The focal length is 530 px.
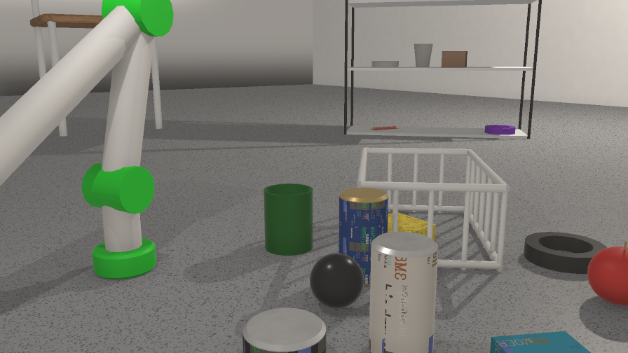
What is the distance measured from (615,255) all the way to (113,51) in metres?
0.679

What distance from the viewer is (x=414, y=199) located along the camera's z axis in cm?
105.1

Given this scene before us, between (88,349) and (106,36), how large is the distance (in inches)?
15.23

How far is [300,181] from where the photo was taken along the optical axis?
4.349 ft

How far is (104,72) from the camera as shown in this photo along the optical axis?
69.1 cm

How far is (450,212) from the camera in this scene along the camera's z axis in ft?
3.459

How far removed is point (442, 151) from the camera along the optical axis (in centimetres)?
102.3

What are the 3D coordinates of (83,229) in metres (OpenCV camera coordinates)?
(-0.415, 0.095, 0.961)

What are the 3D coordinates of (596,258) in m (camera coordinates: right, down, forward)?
(0.351, 0.101, 0.664)

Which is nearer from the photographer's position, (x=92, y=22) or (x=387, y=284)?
(x=387, y=284)

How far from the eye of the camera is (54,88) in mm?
635

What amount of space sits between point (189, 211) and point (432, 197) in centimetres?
52.1

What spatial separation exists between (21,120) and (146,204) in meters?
0.207

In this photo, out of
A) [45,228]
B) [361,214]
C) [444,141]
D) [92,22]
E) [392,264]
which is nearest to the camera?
[392,264]

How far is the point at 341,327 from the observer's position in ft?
2.002

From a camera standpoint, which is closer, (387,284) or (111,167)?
(387,284)

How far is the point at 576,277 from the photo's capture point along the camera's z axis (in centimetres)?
74.6
